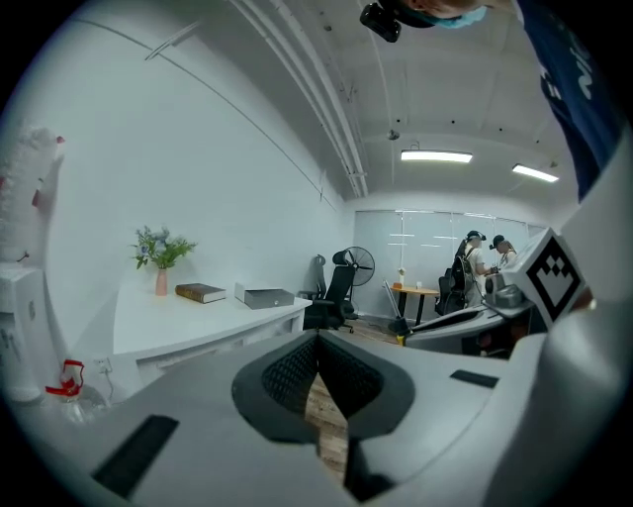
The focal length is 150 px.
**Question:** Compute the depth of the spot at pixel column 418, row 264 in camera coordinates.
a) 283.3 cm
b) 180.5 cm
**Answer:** a)

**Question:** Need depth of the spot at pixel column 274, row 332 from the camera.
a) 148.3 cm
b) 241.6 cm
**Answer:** a)

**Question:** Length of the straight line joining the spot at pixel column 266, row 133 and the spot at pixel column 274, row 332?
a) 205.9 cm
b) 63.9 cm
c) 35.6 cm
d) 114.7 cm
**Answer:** a)

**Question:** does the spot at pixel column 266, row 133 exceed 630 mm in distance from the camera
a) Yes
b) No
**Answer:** a)

